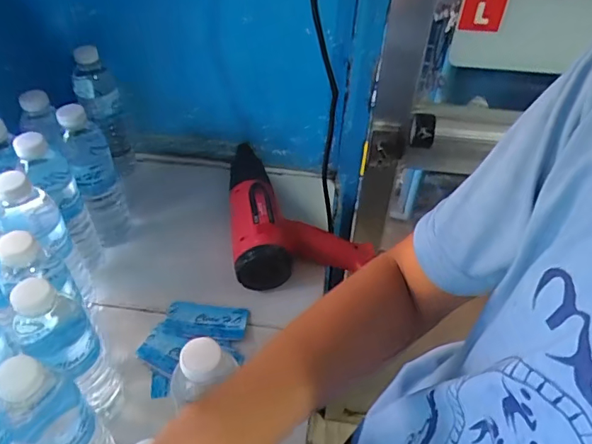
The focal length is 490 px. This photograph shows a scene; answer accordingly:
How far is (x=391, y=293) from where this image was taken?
0.376m

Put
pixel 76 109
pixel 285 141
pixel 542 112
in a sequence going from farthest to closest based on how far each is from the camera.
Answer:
pixel 285 141, pixel 76 109, pixel 542 112

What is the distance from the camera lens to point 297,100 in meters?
1.014

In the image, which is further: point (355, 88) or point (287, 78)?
point (287, 78)

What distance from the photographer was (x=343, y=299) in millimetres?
361

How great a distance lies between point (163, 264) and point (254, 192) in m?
0.169

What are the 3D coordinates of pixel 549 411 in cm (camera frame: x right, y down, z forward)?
(12.1, 9.0, 23.6)

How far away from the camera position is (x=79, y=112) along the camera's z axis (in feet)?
1.958

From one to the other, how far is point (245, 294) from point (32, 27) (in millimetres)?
546

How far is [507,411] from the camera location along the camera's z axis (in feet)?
0.882

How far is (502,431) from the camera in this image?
0.277 m

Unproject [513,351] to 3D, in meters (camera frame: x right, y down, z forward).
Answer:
(0.118, 0.071, 0.270)

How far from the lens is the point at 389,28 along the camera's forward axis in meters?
0.614

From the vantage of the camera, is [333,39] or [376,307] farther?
[333,39]

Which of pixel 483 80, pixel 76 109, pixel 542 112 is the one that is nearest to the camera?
pixel 542 112

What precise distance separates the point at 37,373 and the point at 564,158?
37.1cm

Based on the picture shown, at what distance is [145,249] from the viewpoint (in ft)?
2.383

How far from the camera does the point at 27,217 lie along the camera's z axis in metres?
0.597

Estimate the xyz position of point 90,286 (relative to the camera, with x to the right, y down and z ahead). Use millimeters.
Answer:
(-275, 86, 651)

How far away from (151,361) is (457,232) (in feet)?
1.326

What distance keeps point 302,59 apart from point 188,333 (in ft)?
1.741

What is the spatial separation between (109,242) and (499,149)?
0.576 metres

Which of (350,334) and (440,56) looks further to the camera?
(440,56)
